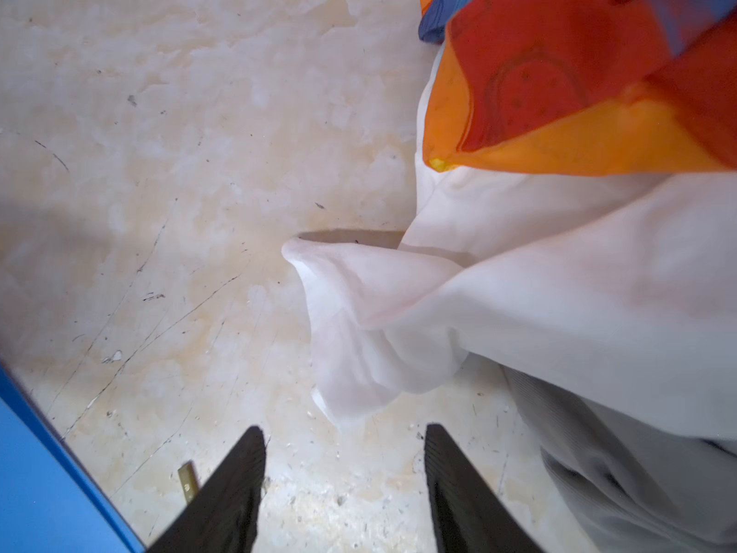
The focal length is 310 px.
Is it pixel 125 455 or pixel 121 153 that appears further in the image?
pixel 121 153

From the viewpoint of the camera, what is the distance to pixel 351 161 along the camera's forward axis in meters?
0.21

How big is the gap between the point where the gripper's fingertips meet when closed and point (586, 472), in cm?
11.3

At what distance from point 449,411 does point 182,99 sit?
27.9 centimetres

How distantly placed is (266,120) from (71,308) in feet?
0.63

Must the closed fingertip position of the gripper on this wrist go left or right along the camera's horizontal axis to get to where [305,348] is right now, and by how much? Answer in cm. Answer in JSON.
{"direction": "left", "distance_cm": 3.2}

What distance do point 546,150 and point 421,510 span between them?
0.582 ft

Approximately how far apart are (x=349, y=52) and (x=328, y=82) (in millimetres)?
26

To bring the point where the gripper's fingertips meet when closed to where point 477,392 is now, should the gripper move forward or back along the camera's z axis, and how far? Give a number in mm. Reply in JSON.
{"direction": "forward", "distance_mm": 86}

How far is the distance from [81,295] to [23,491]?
0.395 ft

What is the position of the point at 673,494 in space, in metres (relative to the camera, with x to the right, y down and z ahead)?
(0.106, 0.072, 0.118)

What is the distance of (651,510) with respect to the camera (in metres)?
0.12

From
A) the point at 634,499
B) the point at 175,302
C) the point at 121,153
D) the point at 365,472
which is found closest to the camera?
the point at 634,499

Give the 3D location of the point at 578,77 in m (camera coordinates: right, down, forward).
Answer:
(0.044, -0.039, 0.067)

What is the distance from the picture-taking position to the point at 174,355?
0.20 metres

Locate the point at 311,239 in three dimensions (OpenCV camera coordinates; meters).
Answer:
(-0.038, -0.023, 0.202)

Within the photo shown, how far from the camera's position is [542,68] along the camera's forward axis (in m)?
0.07

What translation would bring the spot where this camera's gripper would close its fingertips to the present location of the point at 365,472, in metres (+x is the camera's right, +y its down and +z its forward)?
(0.005, 0.056, 0.085)

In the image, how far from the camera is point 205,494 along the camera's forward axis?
0.215ft

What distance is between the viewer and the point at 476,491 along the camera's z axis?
0.07m

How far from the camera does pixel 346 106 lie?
0.21 metres

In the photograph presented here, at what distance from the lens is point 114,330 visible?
20.4 cm

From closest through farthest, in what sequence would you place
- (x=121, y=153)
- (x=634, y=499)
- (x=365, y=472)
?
(x=634, y=499) → (x=365, y=472) → (x=121, y=153)

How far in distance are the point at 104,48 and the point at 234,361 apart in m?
0.27

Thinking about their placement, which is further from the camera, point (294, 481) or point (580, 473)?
point (294, 481)

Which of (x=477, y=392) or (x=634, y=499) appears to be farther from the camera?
(x=477, y=392)

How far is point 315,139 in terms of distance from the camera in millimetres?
212
